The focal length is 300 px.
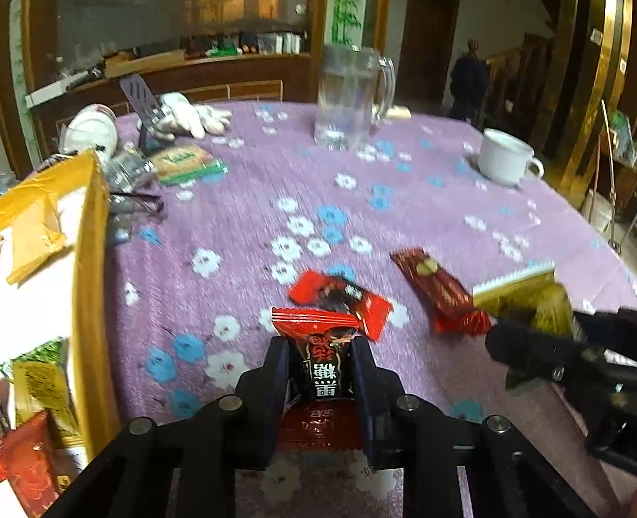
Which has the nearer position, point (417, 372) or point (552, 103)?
point (417, 372)

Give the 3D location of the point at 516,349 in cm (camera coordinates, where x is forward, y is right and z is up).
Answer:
(9.8, 7.9, -3.6)

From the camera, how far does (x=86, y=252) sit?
139mm

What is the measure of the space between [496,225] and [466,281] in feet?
0.398

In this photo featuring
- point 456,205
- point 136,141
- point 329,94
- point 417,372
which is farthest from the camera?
point 136,141

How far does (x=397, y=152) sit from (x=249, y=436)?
42.7 centimetres

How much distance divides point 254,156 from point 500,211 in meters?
0.315

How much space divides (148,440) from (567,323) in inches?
6.18

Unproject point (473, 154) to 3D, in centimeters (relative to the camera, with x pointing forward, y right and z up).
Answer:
(45.7, 27.1, 18.4)

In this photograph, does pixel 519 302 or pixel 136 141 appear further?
pixel 136 141

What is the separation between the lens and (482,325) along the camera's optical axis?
176 mm

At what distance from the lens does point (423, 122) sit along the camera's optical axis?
21.91 inches

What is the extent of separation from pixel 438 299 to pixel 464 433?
131mm

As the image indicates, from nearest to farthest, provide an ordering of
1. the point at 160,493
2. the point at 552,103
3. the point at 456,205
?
the point at 160,493 < the point at 456,205 < the point at 552,103

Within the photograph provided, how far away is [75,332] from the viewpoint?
9.8cm

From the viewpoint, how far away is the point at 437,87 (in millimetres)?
4113

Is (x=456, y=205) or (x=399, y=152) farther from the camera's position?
(x=399, y=152)

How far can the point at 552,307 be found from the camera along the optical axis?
0.096 metres

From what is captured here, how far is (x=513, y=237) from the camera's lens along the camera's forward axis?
0.925ft

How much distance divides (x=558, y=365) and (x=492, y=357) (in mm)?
33

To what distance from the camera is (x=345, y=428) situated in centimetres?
9.9

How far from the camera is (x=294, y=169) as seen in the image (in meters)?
0.343

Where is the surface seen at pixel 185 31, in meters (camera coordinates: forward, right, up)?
(0.899, -0.549, 0.948)
